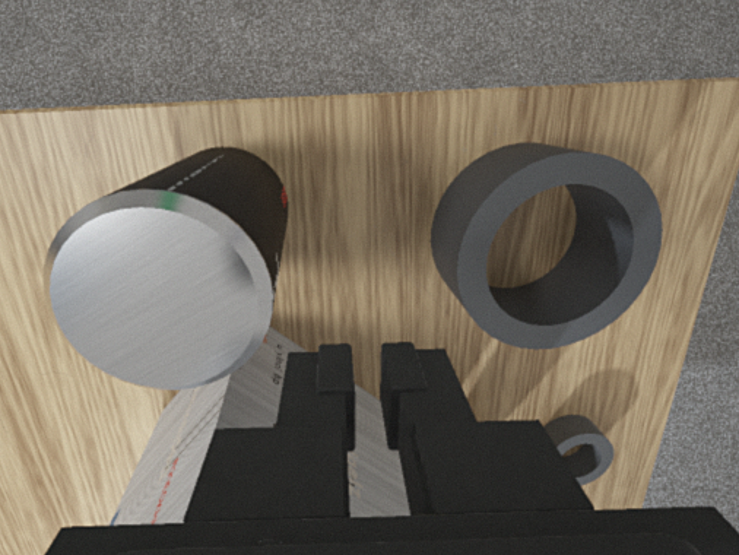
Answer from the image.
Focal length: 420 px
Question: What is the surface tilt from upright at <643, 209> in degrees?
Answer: 90 degrees

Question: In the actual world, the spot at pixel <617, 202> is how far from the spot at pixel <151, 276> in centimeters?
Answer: 21.0 centimetres

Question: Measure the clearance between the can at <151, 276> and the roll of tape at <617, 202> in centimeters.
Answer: 8.5 centimetres

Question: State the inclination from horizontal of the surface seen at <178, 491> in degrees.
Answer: 90 degrees

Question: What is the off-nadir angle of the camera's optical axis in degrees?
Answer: 25 degrees

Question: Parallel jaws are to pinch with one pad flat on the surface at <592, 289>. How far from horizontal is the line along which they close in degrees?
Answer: 0 degrees

